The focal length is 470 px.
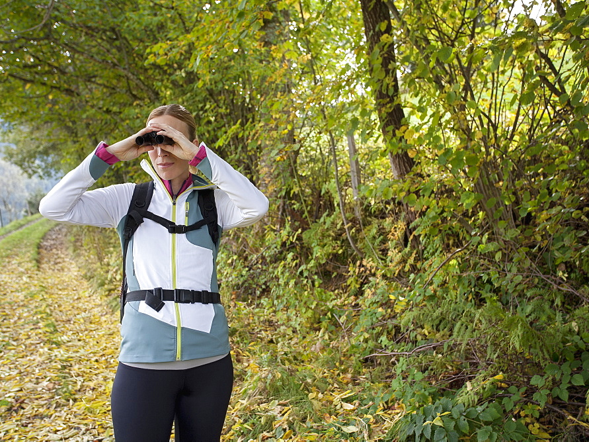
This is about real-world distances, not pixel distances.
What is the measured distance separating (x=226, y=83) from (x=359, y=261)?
3685mm

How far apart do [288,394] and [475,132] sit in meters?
2.65

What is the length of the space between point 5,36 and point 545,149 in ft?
29.8

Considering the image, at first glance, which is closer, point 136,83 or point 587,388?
point 587,388

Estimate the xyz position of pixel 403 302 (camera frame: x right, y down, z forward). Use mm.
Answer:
(1016, 761, 4401)

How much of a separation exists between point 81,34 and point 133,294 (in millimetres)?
8757

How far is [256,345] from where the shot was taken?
533 cm

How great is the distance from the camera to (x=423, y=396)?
327 centimetres

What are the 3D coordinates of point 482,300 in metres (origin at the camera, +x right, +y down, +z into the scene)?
(1.66, 0.70, 4.20)

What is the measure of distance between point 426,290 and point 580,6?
250cm

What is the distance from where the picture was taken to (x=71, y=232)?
59.8 ft

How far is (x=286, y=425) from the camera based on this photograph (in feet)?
12.0

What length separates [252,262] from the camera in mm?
7129

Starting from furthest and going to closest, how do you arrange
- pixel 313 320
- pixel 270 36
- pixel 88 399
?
pixel 270 36
pixel 313 320
pixel 88 399

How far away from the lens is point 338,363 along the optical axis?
178 inches

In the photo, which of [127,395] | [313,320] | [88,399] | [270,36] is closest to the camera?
[127,395]

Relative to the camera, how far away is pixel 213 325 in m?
2.01

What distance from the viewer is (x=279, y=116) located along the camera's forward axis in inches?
211

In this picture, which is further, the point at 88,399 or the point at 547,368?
the point at 88,399

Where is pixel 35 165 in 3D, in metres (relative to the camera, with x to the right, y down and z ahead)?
(-12.90, -2.75, 23.25)

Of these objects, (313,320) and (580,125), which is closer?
(580,125)

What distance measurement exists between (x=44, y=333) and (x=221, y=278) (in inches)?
104

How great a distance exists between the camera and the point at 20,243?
18.3 metres
